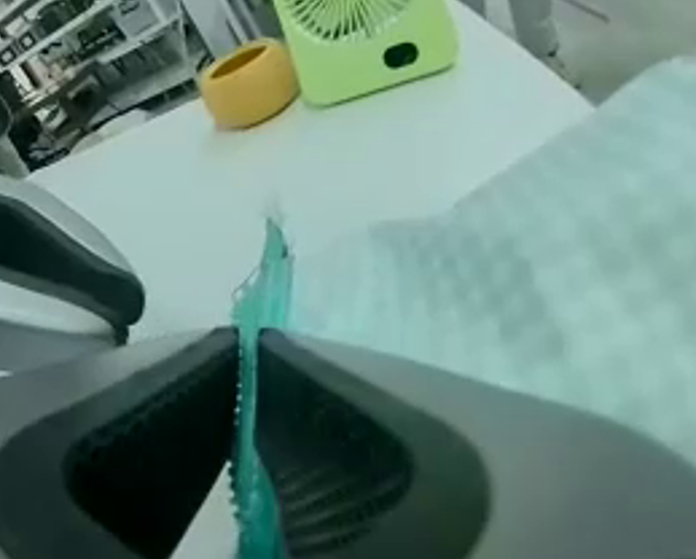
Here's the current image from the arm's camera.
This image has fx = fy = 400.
<question>Along the viewing direction, how far away is point column 57, row 17?</question>
<answer>about 229.0 centimetres</answer>
<question>Identify whichever of point column 450, row 165 and point column 315, row 133 lies farther from the camera.</question>
<answer>point column 315, row 133</answer>
<question>quick check: point column 135, row 149 or point column 79, row 20 closer to cam?</question>
<answer>point column 135, row 149</answer>
<question>depth from camera for point column 36, row 283</question>
<answer>about 12.0 centimetres</answer>
